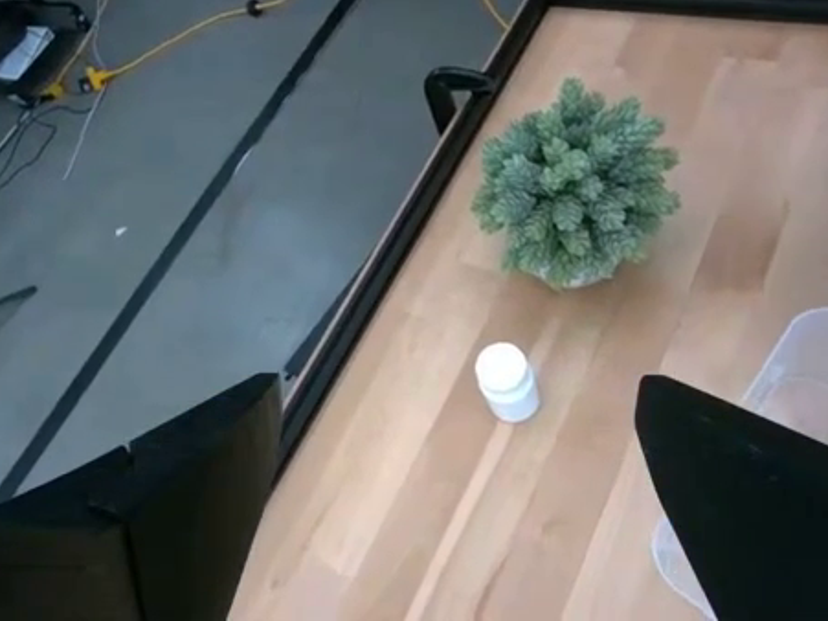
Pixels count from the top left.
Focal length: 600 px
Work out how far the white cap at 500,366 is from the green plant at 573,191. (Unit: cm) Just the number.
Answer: 13.1
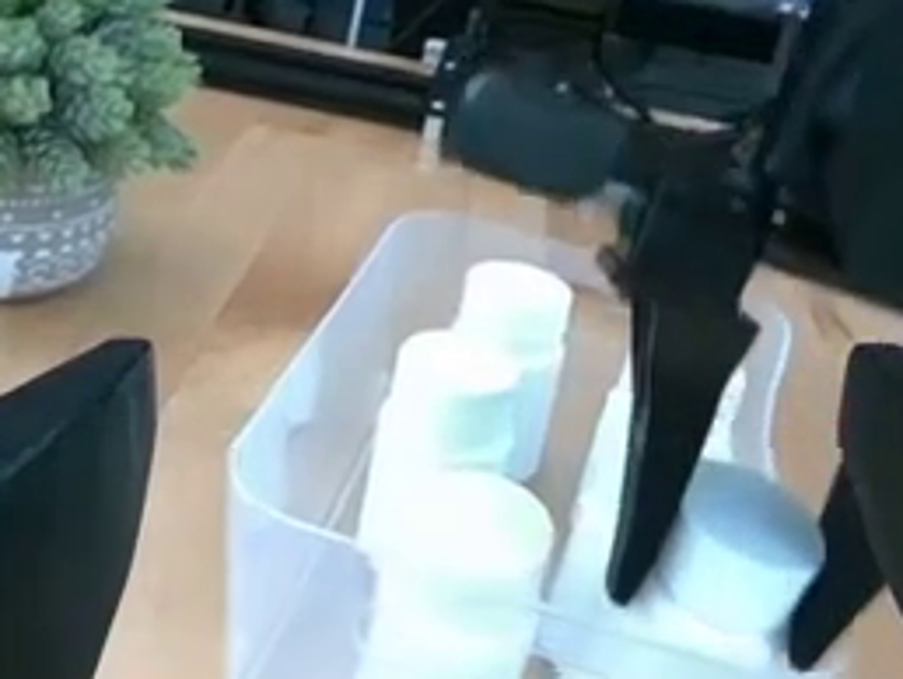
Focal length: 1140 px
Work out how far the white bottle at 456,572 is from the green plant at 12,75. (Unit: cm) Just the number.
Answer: 25.6
